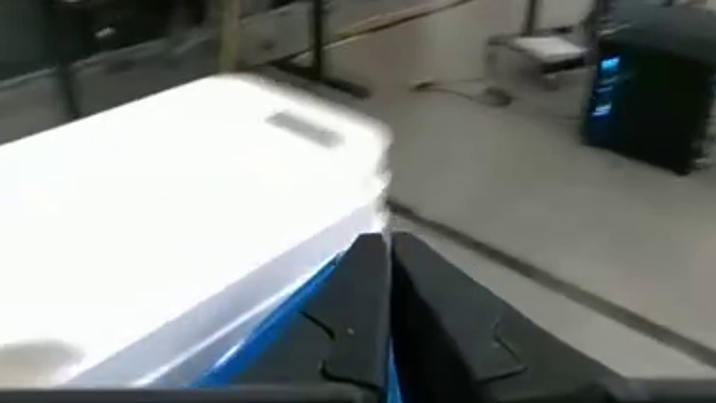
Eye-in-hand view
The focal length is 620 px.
Q1. Depth of pixel 109,79 from the viewer? Roughly is fine.
A1. 3.4 metres

Q2. What's the depth of pixel 705,258 in this frame? Roughly is fine.
A2. 2.1 metres

Q3. Work out how far pixel 554,167 is from the camera's viewpoint. Roughly is fine.
A3. 2.7 metres

Q4. Tell me if pixel 88,39 is nearer to the camera than 7 metres.
A4. yes

